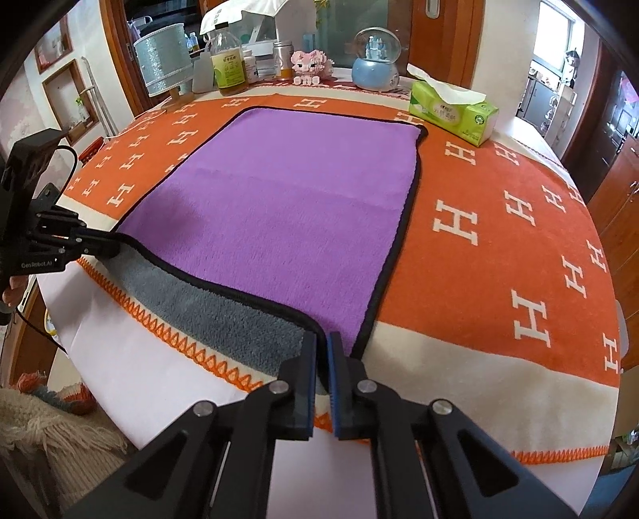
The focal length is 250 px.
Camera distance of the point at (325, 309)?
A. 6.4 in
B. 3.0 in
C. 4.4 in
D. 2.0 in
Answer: A.
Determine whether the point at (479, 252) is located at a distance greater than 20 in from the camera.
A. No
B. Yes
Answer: A.
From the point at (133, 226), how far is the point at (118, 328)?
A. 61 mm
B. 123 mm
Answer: B.
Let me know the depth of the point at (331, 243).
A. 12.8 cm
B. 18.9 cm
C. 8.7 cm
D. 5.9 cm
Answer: B.
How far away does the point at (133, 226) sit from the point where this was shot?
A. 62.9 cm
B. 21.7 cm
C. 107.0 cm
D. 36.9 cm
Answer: B.
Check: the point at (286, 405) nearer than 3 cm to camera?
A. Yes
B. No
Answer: B.
